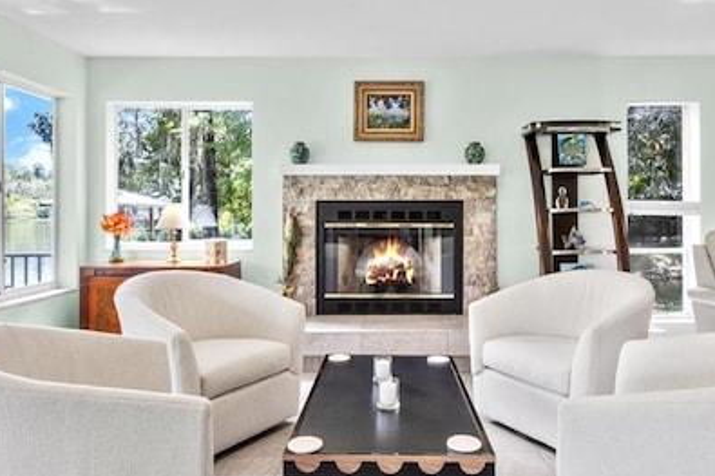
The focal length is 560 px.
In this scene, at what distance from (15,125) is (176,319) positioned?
7.06ft

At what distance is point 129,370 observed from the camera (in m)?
2.06

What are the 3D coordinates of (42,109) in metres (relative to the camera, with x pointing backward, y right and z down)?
(-4.31, -2.37, -0.98)

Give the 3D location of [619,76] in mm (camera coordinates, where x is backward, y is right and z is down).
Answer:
(-4410, 2145, -1315)

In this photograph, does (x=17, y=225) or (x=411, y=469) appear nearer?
(x=411, y=469)

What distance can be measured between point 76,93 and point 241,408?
3141 millimetres

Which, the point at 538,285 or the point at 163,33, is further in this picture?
the point at 163,33

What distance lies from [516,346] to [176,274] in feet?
5.96

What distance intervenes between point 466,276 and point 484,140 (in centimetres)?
112

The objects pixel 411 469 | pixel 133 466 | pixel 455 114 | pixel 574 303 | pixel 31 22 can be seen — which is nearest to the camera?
pixel 133 466

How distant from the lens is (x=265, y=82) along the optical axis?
180 inches

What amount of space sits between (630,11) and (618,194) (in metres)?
1.30

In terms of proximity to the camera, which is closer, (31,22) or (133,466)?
(133,466)

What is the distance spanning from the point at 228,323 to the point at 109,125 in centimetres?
247

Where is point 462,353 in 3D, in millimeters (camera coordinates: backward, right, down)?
(-4046, 762, 827)

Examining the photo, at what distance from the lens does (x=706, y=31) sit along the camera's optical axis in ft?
12.1

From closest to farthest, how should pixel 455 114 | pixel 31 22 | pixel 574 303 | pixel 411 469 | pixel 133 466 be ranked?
pixel 133 466 → pixel 411 469 → pixel 574 303 → pixel 31 22 → pixel 455 114

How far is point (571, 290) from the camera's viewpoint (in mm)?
3048

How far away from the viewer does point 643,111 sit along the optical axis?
4533 mm

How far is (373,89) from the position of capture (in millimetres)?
4498

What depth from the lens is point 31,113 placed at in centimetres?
419

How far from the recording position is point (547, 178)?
448 cm

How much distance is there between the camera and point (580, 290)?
119 inches
